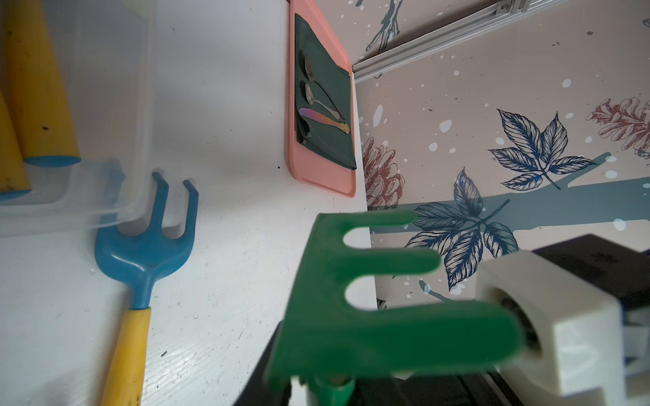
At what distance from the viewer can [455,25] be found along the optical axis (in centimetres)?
60.5

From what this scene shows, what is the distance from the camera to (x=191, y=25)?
25.8cm

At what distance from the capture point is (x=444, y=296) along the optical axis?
2.258 ft

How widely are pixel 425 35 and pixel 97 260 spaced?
808 millimetres

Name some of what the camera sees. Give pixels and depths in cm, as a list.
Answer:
- blue rake (143, 253): 18.6 cm

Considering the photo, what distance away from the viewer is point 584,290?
6.6 centimetres

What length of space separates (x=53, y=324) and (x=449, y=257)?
30.31 inches

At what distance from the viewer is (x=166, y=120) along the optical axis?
22.6cm

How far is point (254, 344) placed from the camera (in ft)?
0.96

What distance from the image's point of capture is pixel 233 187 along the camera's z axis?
286 mm

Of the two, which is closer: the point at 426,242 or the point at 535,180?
the point at 535,180

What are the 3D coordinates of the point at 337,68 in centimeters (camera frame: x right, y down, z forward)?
(4.0, -30.4, 56.8)

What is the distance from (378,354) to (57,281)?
0.22 m

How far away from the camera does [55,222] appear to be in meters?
0.16

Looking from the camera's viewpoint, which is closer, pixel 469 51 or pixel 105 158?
pixel 105 158

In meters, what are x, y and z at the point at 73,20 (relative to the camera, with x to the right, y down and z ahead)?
(-0.189, -0.127, 0.173)

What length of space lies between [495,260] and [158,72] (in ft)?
0.98

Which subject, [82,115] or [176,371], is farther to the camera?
[176,371]
